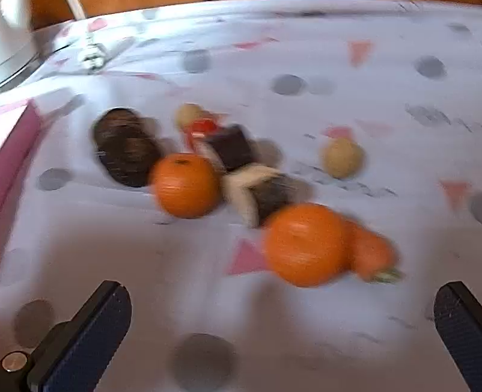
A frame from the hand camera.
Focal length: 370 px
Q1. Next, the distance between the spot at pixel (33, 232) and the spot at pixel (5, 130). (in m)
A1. Best guess: 0.18 m.

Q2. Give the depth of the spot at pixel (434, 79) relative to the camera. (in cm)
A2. 30 cm.

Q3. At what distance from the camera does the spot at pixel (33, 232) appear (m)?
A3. The depth is 0.23 m.

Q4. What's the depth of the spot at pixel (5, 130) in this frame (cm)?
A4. That's 34 cm.

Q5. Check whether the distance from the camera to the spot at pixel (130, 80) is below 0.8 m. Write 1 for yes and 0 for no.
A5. 1

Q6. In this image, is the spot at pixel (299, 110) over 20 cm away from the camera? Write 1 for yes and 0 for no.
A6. 1

